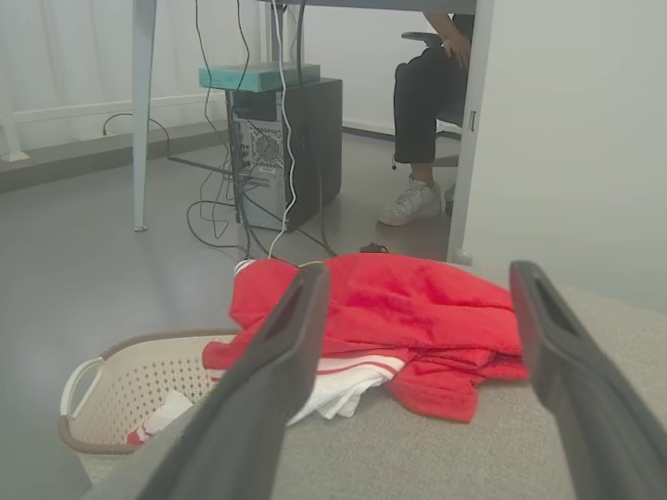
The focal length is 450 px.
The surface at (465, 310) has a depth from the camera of 13.3 in.
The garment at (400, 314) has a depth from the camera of 13.6 in.
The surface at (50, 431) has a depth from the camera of 34.9 in.
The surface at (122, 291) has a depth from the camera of 52.6 in.
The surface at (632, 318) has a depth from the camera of 15.8 in.
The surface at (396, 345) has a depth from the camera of 13.0 in.
